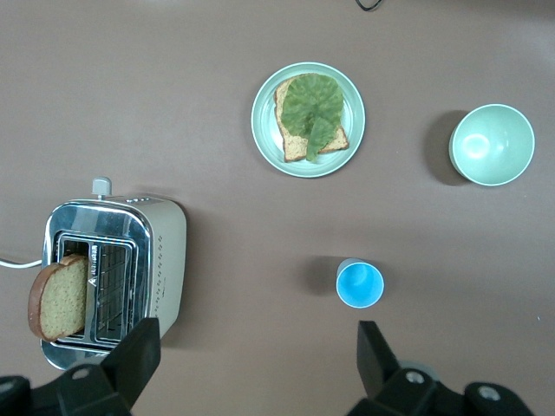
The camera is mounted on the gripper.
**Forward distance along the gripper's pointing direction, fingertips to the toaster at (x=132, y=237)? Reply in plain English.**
The approach-axis offset between the TCP and the toaster at (x=132, y=237) is 11.6 inches.

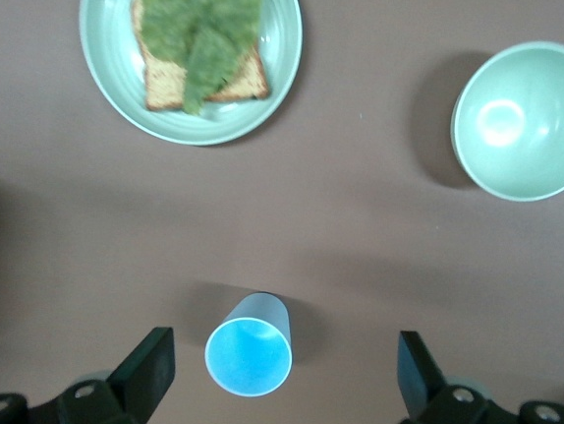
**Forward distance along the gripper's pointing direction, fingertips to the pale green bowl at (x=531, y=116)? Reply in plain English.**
The approach-axis offset between the TCP and the pale green bowl at (x=531, y=116) is 8.6 inches.

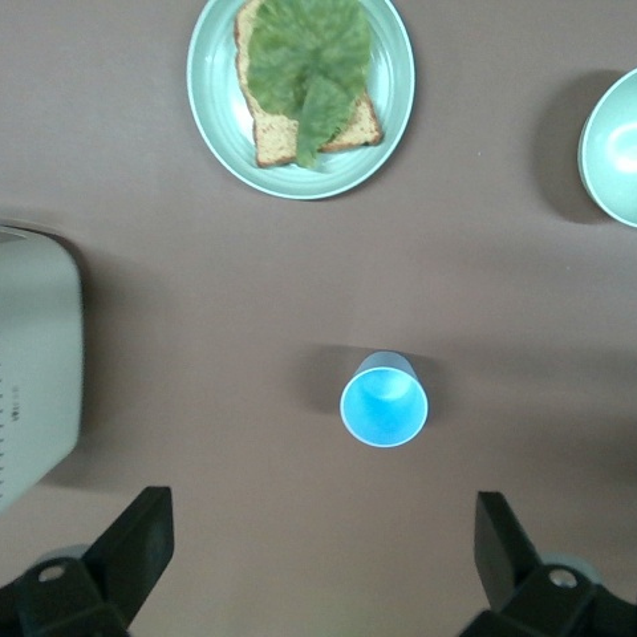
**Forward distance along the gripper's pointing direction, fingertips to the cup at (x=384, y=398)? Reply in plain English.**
The approach-axis offset between the TCP and the cup at (x=384, y=398) is 14.6 inches.

